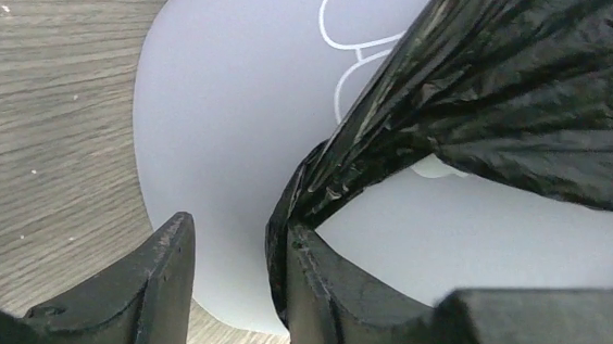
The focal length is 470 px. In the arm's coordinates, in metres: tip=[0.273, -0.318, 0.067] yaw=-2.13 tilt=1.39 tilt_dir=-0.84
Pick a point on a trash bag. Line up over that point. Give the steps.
Trash bag: at (538, 83)
Where the gripper would land: (237, 228)
Error right in the image ~ -0.014 m (measured parallel to the ground, though from here the point appears right of the landing spot)
Error up in the image ~ 0.016 m
Image right, in the arm's axes = (cos(yaw), sin(yaw)) = (cos(-2.13), sin(-2.13)) = (-0.531, -0.848)
Image up, in the arm's axes = (-sin(yaw), cos(yaw)) = (0.848, -0.531)
Move = error right * image right + error up * image up = -0.014 * (-0.531, -0.848) + 0.016 * (0.848, -0.531) = (0.021, 0.003) m
New position = tip + move = (0.273, -0.318) + (0.021, 0.003) = (0.294, -0.315) m
Length of the move = sqrt(0.021**2 + 0.003**2) = 0.021 m
Lined up before moving (within 0.02 m)? 0.021 >= 0.02, so no
